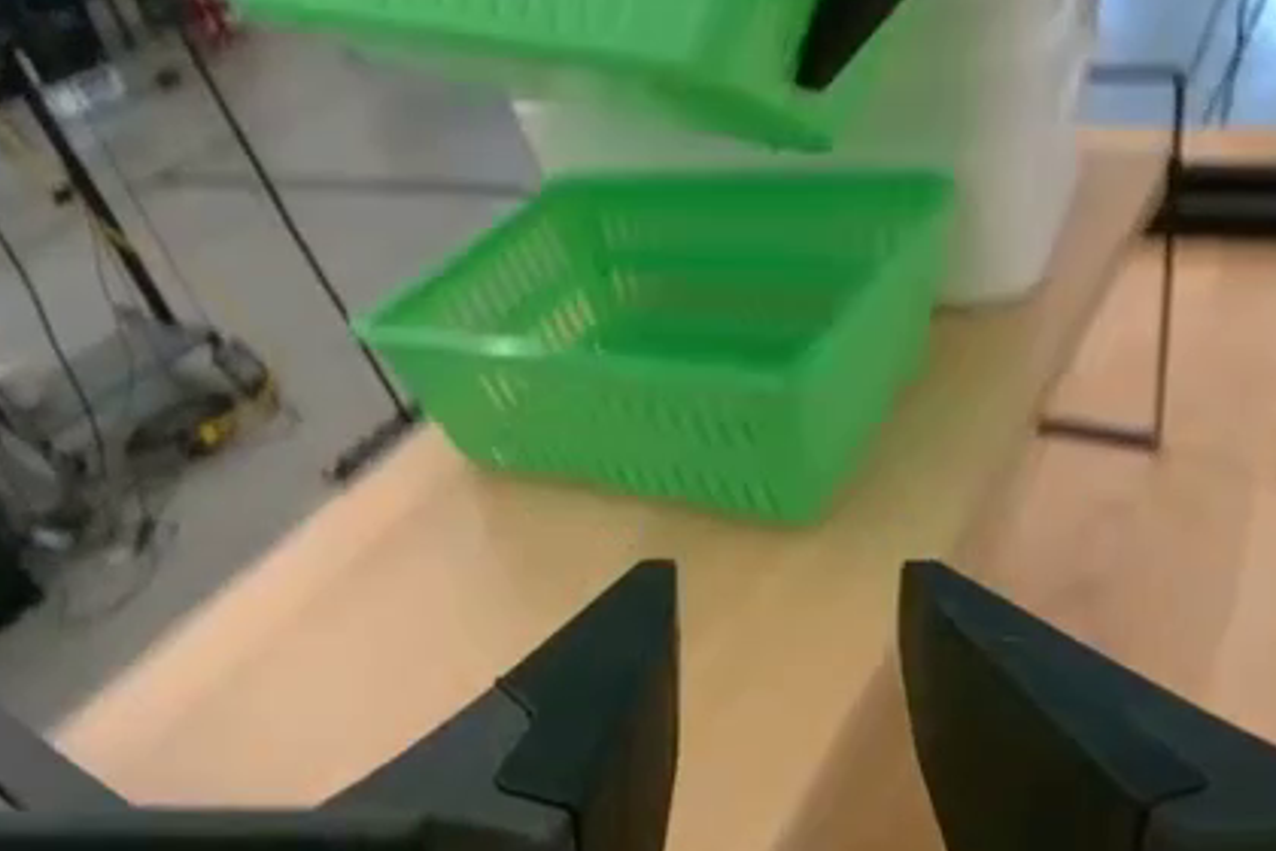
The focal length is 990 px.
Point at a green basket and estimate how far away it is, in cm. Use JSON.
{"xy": [657, 387], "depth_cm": 24.0}
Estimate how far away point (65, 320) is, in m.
3.048
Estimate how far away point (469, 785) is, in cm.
6.1
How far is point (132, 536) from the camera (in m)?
2.230
